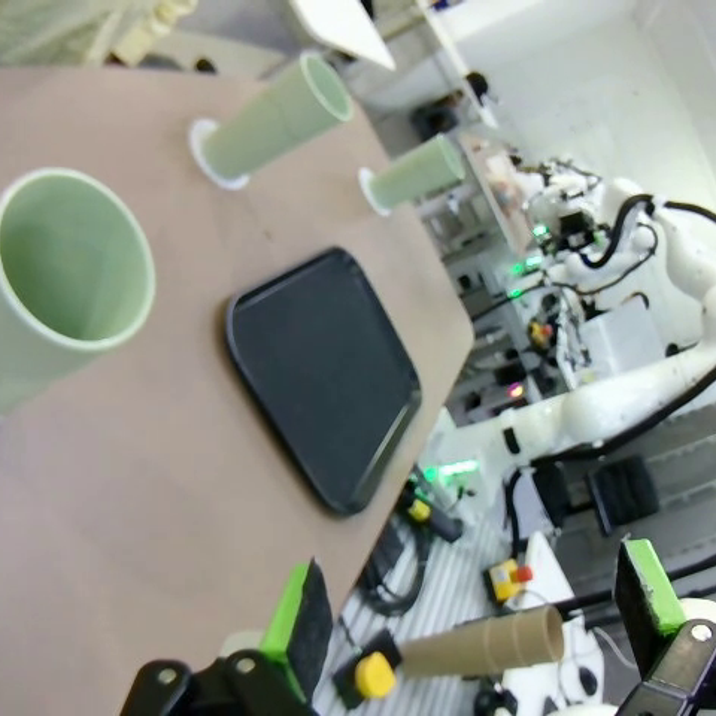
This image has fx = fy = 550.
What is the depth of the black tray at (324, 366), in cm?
65.0
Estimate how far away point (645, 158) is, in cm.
426.6
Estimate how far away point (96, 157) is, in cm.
39.8
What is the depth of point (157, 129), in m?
0.485
